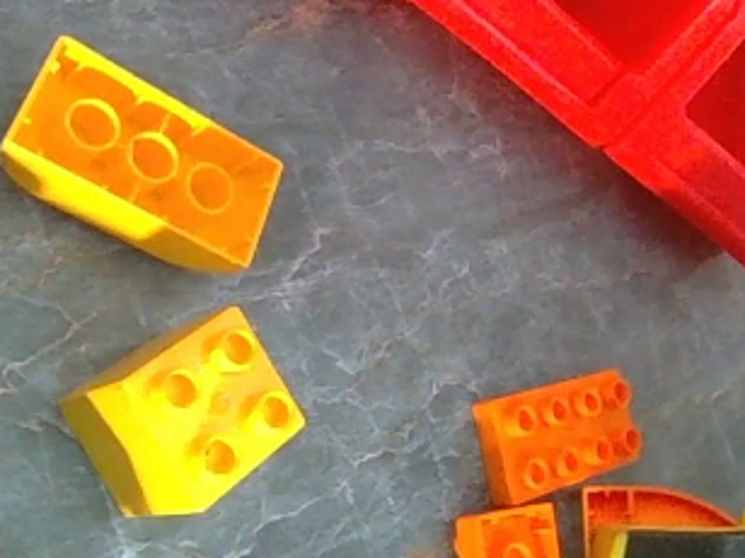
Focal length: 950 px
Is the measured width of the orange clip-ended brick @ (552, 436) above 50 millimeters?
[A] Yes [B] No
[B] No
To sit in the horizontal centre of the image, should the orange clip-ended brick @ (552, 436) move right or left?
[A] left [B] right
[A] left
